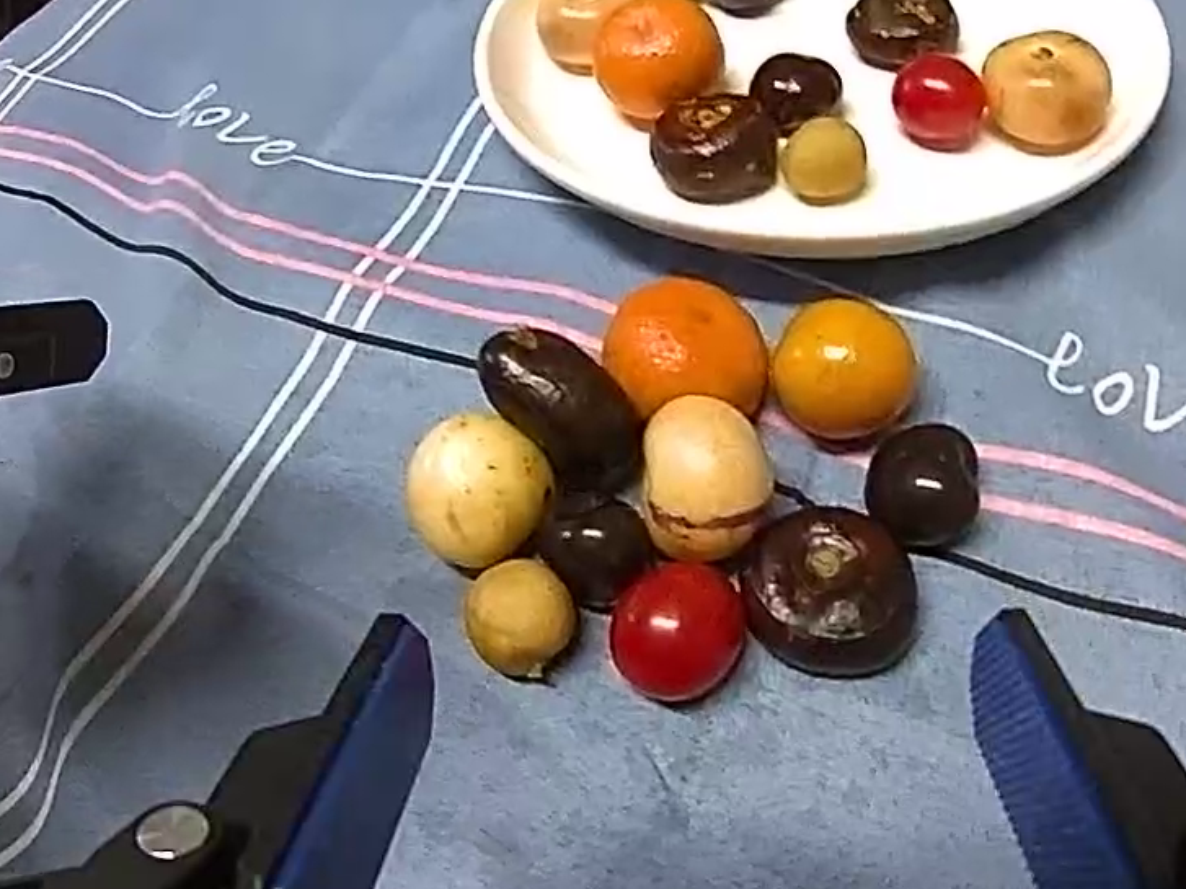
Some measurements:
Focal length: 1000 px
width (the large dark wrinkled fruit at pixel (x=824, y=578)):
4.1 cm
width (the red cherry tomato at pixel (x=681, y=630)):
3.0 cm
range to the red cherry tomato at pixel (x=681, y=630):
21.9 cm
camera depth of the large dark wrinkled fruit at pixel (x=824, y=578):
22.8 cm
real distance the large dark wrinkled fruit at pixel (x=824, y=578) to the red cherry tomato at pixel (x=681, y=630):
3.6 cm
